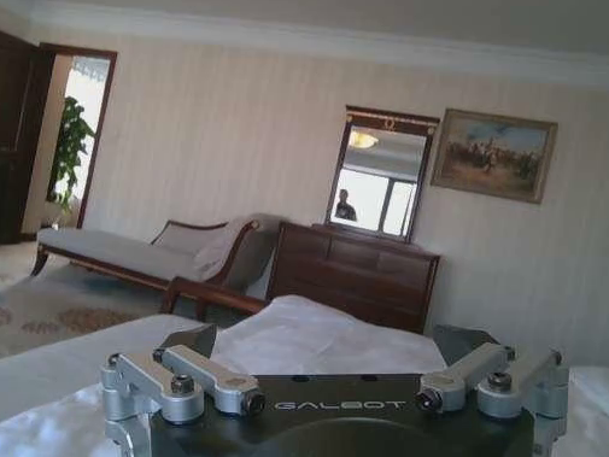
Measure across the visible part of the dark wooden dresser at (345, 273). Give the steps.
True span ≈ 109.1 cm
Edges: (275, 258), (430, 292)
Span in the image = √((430 - 275)² + (292 - 258)²) = 159 px
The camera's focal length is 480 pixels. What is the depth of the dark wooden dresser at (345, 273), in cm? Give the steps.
Distance from the camera = focal length × true span / span in the image = 480 × 109.1 / 159 = 329.4 cm
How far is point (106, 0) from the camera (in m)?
4.128
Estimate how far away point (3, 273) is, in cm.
355.7
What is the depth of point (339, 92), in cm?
377.4
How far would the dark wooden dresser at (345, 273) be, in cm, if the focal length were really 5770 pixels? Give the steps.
Distance from the camera = focal length × true span / span in the image = 5770 × 109.1 / 159 = 3959.2 cm
